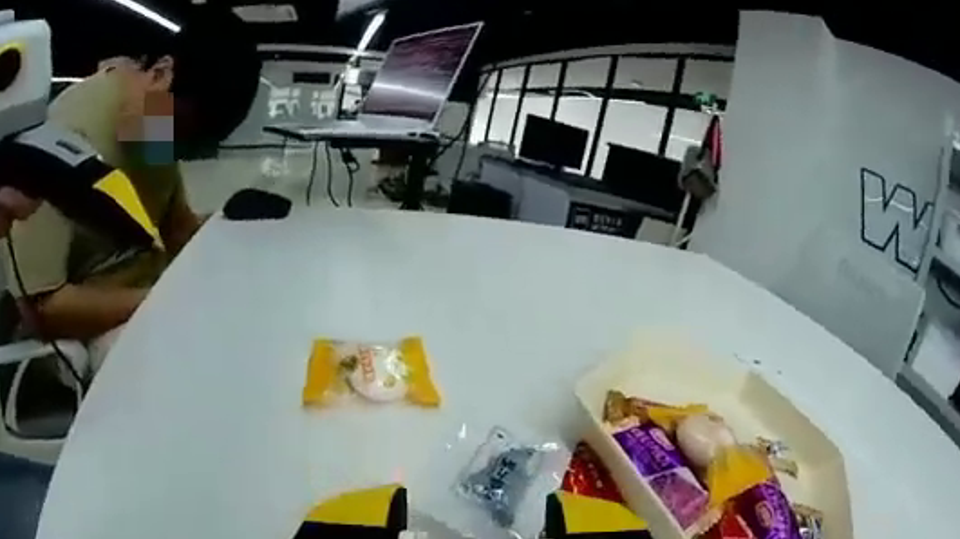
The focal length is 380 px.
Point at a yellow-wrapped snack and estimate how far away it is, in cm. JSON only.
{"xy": [382, 373], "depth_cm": 19.8}
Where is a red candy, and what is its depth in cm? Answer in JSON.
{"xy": [586, 476], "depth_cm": 16.4}
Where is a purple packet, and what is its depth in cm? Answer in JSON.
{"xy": [648, 445], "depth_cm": 17.0}
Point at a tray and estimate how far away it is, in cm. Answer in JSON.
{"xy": [662, 368], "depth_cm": 25.9}
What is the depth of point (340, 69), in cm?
460.3
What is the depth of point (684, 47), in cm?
238.0
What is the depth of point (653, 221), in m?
2.226
